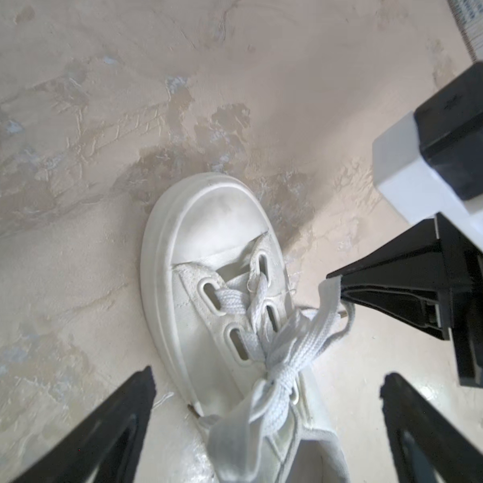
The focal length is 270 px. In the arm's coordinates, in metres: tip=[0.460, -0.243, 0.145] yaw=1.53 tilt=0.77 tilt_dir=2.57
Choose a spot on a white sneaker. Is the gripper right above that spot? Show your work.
White sneaker: pixel (238, 344)
Where the gripper would land: (208, 347)
Offset right in the image ≈ 0.016 m
Offset up in the image ≈ 0.001 m
Image right, in the arm's axes = (cos(yaw), sin(yaw)) = (cos(1.53), sin(1.53)) = (0.041, 0.999)
Image up, in the arm's axes = (-sin(yaw), cos(yaw)) = (-0.999, 0.041)
Move = offset right × image right + offset up × image up = 0.016 × (0.041, 0.999) + 0.001 × (-0.999, 0.041) = (0.000, 0.016) m
Target = tip + move = (0.460, -0.243) + (0.000, 0.016) = (0.460, -0.227) m
Length of the move = √(0.000² + 0.016²) = 0.016 m
Lined up (within 0.02 m)? 0.016 < 0.02, so yes
